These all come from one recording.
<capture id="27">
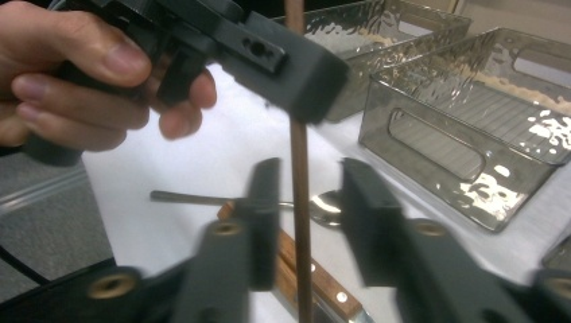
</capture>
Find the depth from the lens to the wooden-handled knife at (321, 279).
18.1 centimetres
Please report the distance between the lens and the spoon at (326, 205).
24.7 centimetres
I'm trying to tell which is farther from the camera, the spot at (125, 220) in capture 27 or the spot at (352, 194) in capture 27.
the spot at (125, 220) in capture 27
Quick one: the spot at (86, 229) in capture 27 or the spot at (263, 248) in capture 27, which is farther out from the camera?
the spot at (86, 229) in capture 27
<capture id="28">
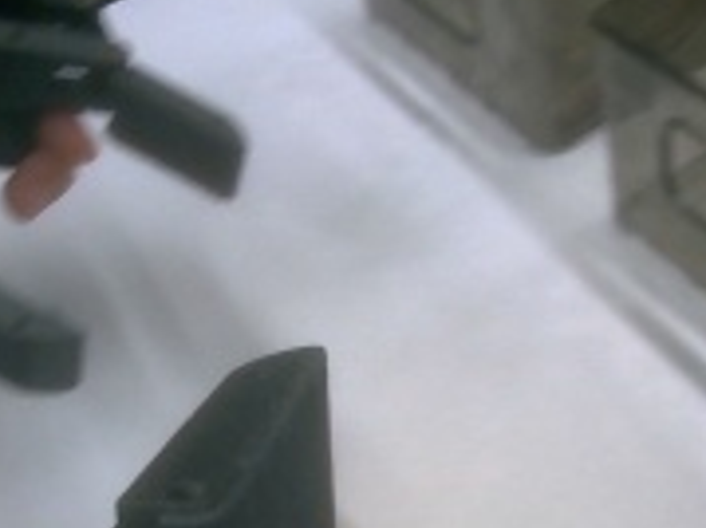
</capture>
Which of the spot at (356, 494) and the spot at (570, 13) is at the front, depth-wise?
the spot at (356, 494)
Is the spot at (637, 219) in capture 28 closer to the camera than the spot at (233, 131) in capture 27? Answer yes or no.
yes
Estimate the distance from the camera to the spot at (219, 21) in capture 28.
44.8 centimetres
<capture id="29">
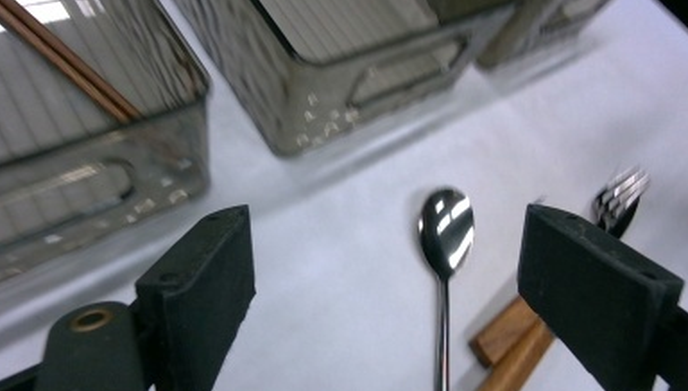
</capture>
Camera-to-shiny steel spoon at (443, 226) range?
21.5 centimetres
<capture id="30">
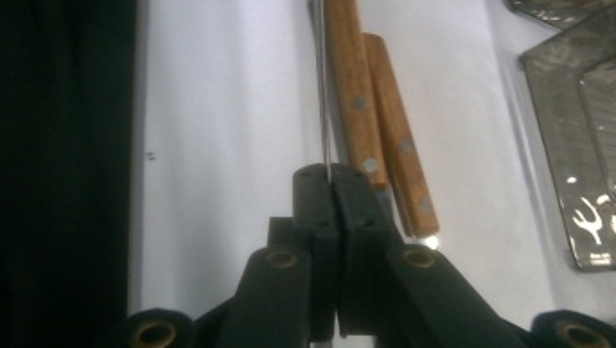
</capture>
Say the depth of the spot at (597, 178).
22.9 centimetres
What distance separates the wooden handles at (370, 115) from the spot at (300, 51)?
4.3 centimetres
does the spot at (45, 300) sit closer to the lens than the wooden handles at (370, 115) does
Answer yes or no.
yes
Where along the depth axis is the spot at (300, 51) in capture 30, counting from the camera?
17.4 centimetres
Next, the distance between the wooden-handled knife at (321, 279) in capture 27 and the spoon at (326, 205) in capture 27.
7.6 centimetres
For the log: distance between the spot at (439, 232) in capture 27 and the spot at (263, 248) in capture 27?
4.3 centimetres
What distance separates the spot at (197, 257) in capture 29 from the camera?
7.3 centimetres
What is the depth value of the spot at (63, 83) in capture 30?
12.1 centimetres
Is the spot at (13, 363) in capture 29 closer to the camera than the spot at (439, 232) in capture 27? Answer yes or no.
no
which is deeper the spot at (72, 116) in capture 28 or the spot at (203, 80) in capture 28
the spot at (203, 80) in capture 28
